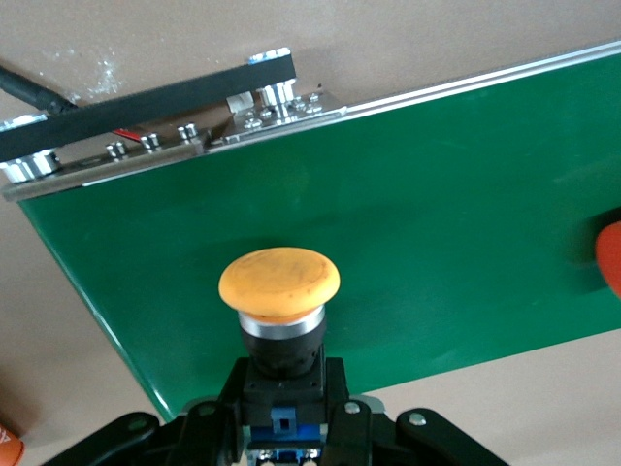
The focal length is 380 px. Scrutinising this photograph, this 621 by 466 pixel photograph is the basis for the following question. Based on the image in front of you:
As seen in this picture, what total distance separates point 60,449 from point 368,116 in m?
0.353

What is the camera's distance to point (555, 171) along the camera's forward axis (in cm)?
15.8

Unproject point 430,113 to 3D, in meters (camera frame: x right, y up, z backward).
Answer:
(0.044, 0.047, -0.141)

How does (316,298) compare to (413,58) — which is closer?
(316,298)

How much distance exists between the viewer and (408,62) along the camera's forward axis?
0.649ft

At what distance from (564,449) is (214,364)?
1.317ft

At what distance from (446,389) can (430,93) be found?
0.270m

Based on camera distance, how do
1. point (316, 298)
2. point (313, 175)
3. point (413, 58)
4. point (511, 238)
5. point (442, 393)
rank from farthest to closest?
point (442, 393)
point (413, 58)
point (511, 238)
point (313, 175)
point (316, 298)

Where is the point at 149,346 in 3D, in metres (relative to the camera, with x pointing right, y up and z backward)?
(-0.079, -0.052, -0.180)

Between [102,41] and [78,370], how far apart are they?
0.221 metres

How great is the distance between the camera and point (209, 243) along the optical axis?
15.7cm

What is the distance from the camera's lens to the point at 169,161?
0.140 metres

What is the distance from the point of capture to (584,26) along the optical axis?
20.0cm

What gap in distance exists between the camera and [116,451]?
97 millimetres

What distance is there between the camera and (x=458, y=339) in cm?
19.5

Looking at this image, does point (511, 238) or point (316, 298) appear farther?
point (511, 238)

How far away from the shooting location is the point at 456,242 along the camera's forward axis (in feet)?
0.553

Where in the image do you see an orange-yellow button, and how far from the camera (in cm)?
[278,282], 12.9 cm
